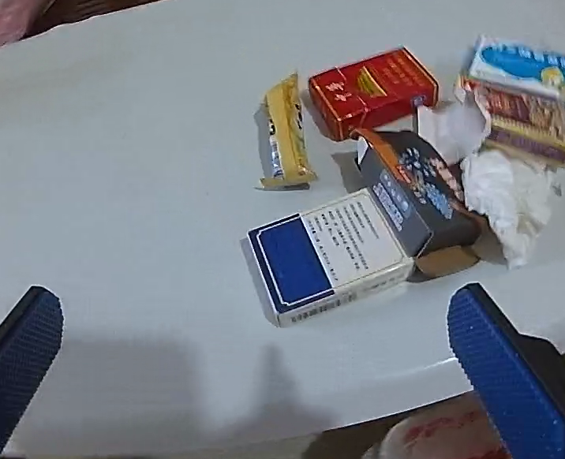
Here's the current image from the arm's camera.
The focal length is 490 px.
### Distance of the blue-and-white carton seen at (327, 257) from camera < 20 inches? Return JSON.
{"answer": true}

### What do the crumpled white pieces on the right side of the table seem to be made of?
They seem to be made of tissue paper.

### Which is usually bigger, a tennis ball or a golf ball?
A tennis ball

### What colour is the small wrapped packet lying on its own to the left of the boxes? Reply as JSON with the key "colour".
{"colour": "yellow"}

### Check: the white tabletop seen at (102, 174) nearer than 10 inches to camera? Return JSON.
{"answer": false}

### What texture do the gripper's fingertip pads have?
Finely ridged or dotted

